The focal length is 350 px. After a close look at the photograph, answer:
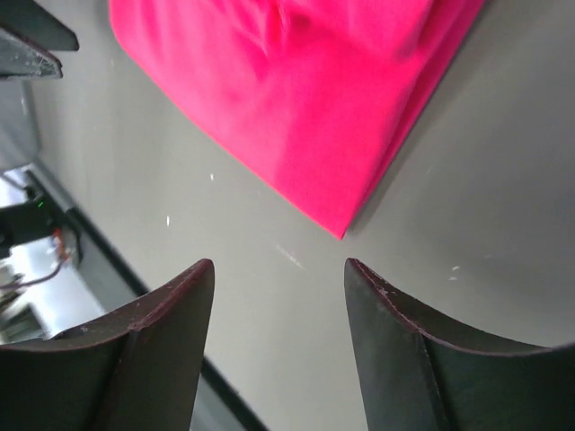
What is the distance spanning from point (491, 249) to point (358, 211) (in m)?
0.06

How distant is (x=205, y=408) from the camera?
388 mm

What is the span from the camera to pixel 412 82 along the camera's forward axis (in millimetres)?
129

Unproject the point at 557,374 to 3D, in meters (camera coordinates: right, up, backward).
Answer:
(0.030, -0.018, -0.039)

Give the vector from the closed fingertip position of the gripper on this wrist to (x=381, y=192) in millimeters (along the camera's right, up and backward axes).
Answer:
(48, 32, -17)

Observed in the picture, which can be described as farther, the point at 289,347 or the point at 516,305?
the point at 289,347

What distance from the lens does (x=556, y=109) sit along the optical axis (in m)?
0.11

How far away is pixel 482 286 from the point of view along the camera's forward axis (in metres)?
0.15

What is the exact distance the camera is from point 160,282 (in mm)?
370

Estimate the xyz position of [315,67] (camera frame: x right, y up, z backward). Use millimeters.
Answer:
(12, 63, -146)

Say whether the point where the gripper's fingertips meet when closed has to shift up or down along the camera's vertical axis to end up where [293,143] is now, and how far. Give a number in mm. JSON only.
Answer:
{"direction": "up", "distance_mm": 56}

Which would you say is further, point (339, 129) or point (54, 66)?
point (54, 66)

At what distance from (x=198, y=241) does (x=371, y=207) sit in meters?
0.17

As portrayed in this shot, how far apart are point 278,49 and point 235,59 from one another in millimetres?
28

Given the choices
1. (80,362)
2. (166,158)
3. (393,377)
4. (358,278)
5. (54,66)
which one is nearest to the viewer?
(80,362)

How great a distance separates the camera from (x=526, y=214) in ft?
0.42

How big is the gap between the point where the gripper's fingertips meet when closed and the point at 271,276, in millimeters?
94

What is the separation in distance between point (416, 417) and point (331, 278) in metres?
0.13

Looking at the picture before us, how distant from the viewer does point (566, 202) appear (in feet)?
0.39

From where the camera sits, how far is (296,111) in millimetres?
160

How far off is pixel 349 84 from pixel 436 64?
0.108 ft

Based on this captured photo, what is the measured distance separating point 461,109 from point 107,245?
0.45 m

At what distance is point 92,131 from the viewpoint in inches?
14.57

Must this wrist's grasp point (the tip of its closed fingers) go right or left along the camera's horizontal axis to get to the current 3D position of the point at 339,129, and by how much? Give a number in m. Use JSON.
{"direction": "right", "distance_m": 0.026}

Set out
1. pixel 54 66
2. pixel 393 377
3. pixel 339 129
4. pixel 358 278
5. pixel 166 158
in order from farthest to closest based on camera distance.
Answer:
pixel 166 158 > pixel 54 66 > pixel 339 129 > pixel 358 278 > pixel 393 377

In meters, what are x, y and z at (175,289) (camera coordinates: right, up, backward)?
(-0.033, -0.021, -0.104)

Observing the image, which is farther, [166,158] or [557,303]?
[166,158]
